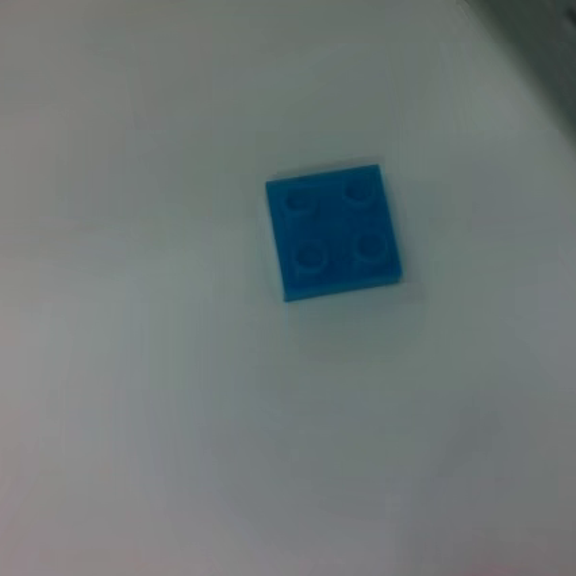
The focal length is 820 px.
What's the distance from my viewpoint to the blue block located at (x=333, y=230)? About 21.6 centimetres.
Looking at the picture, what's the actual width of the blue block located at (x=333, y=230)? Best guess: 3.1 centimetres.
